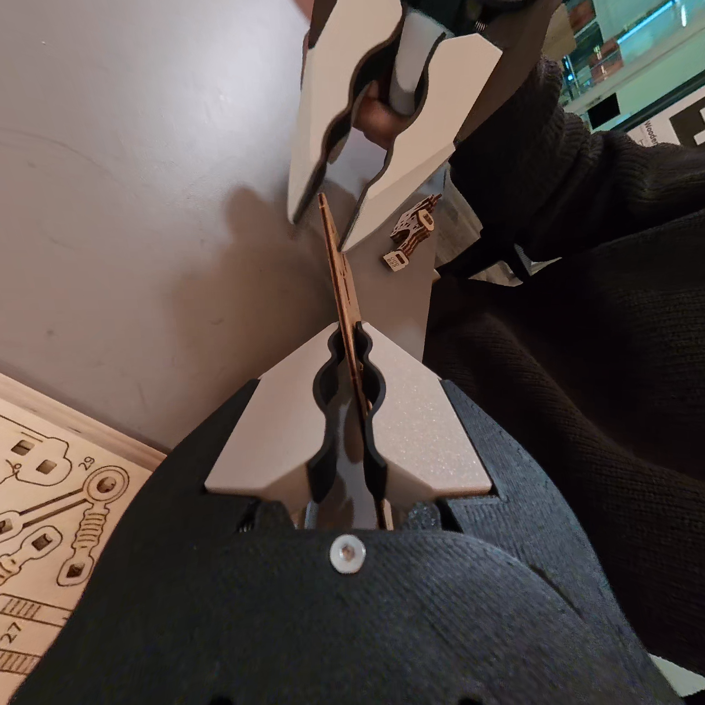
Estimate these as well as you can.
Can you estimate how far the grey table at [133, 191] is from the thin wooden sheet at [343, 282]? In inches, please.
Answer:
My estimate is 4.0 in.
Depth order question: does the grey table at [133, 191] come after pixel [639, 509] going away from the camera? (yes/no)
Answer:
no
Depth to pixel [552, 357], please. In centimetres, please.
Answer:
The camera is 29.7 cm from pixel [552, 357].
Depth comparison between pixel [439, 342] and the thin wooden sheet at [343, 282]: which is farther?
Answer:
Pixel [439, 342] lies farther out.
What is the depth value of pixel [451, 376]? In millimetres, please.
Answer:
Looks like 306 mm.
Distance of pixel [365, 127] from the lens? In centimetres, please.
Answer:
About 18.2 cm.
